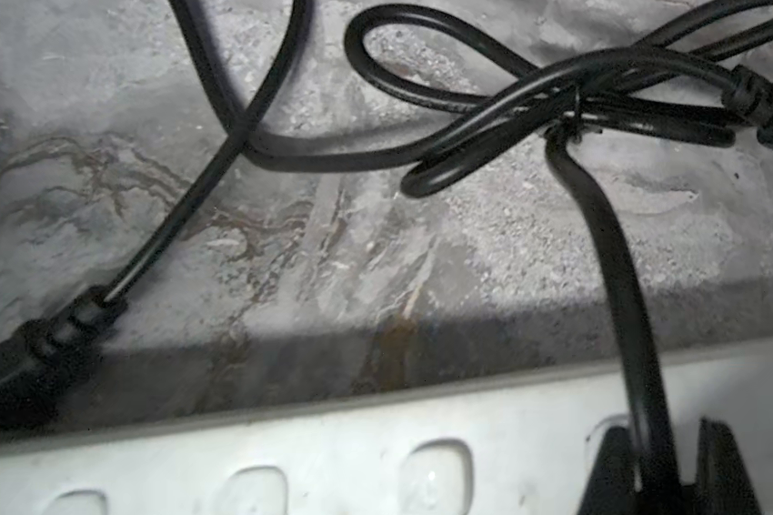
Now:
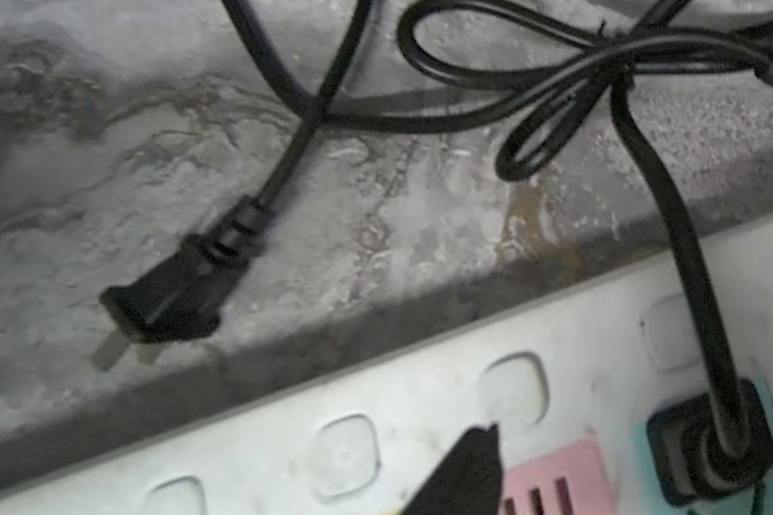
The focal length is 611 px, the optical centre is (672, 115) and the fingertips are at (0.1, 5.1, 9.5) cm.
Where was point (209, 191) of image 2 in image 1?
[84, 260]
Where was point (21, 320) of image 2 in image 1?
out of view
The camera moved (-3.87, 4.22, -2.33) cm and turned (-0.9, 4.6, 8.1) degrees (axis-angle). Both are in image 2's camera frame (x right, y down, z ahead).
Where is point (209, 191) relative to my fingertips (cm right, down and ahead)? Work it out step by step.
Match in image 1: (84, 260)
Lens distortion: small
Corrected for the turn = (84, 260) rotated by (0.9, -4.6, -8.1) degrees = (14, 353)
Parallax in x = 14 − 209 = -195 px
Pixels from centre = 14 − 672 = -658 px
Depth = (focal length × move right − pixels from centre × move ahead) / parallax = (611 × (-3.87) − (-658) × (-2.33)) / (-195) = (-2364.57 − 1533.14) / (-195) = -3897.71 / (-195) = 20.0 cm
Right of the camera ≈ -15.2 cm
Down from the camera ≈ 2.3 cm
From the fingertips = (right, down, depth) − fingertips = (-15.2, 2.3, 20.0) − (0.1, 5.1, 9.5) = (-15.3, -2.8, 10.5) cm
Between the fingers? no
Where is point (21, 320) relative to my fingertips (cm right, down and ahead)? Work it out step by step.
Match in image 1: out of view, so can't triangulate
Estimated depth ≈ 18.6 cm
Right of the camera ≈ -19.9 cm
Down from the camera ≈ 5.9 cm
From the fingertips = (right, down, depth) − fingertips = (-19.9, 5.9, 18.6) − (0.1, 5.1, 9.5) = (-20.0, 0.8, 9.1) cm
Between the fingers? no
